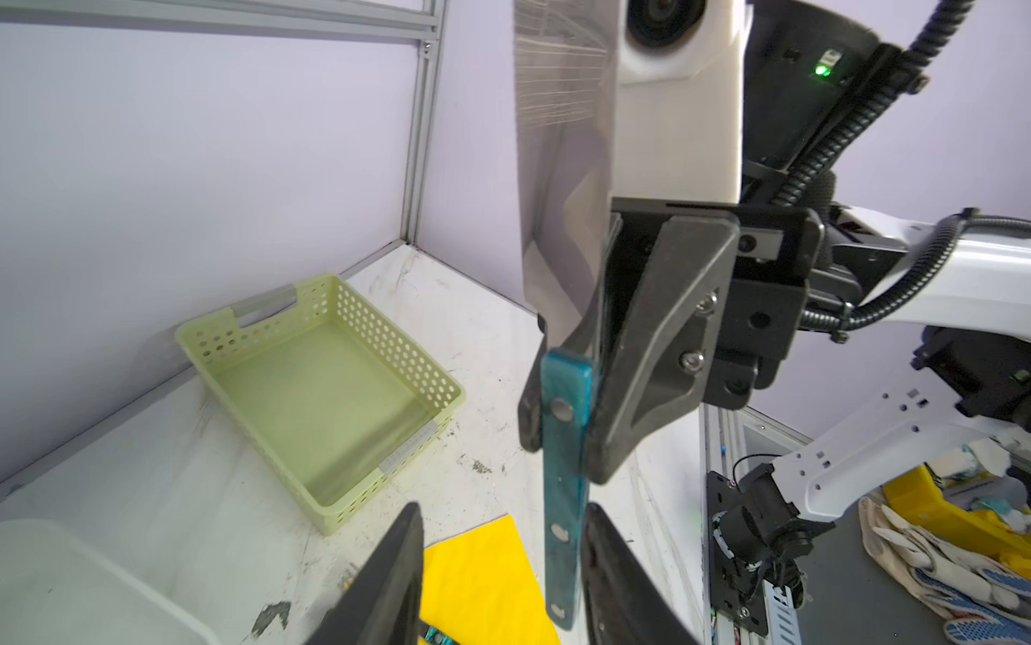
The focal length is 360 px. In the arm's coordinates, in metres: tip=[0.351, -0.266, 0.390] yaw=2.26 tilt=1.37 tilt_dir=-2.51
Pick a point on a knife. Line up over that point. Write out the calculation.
Knife: pixel (565, 474)
Spot straight below the gripper: below the picture
Error right in the picture ≈ 0.013 m
Error up in the picture ≈ 0.008 m
Picture right, in the arm's axes = (cos(yaw), sin(yaw)) = (cos(2.26), sin(2.26)) = (-0.636, 0.772)
Picture up, in the arm's axes = (-sin(yaw), cos(yaw)) = (-0.772, -0.636)
Move = error right × picture right + error up × picture up = 0.013 × (-0.636, 0.772) + 0.008 × (-0.772, -0.636) = (-0.014, 0.005) m
Target = tip + move = (0.351, -0.266) + (-0.014, 0.005) = (0.337, -0.261) m
Length of the move = √((-0.014)² + 0.005²) = 0.015 m
Already lined up (within 0.02 m)? 0.015 < 0.02, so yes
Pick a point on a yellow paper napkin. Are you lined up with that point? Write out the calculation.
Yellow paper napkin: pixel (479, 581)
Spot straight below the gripper: below the picture
Error right in the picture ≈ 0.065 m
Error up in the picture ≈ 0.104 m
Picture right, in the arm's axes = (cos(yaw), sin(yaw)) = (cos(2.26), sin(2.26)) = (-0.636, 0.772)
Picture up, in the arm's axes = (-sin(yaw), cos(yaw)) = (-0.772, -0.636)
Move = error right × picture right + error up × picture up = 0.065 × (-0.636, 0.772) + 0.104 × (-0.772, -0.636) = (-0.122, -0.016) m
Target = tip + move = (0.351, -0.266) + (-0.122, -0.016) = (0.229, -0.282) m
Length of the move = √((-0.122)² + (-0.016)²) = 0.123 m
Lined up (within 0.02 m)? 0.123 ≥ 0.02, so no
